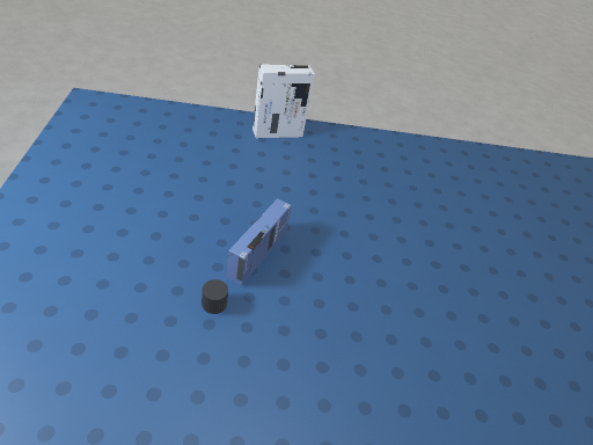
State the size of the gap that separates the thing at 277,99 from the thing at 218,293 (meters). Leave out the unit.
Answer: 0.263
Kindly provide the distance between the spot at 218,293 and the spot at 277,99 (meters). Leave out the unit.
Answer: 0.289
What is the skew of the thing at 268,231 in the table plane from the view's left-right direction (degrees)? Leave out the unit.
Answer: 62
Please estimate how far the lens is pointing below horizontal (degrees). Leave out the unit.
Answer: 43
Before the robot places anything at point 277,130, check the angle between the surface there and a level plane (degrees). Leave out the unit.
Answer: 90
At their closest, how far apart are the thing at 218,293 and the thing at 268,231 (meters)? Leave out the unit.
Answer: 0.019
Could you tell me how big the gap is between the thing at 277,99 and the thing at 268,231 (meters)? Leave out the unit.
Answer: 0.166
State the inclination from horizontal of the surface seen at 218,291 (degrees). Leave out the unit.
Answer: 1
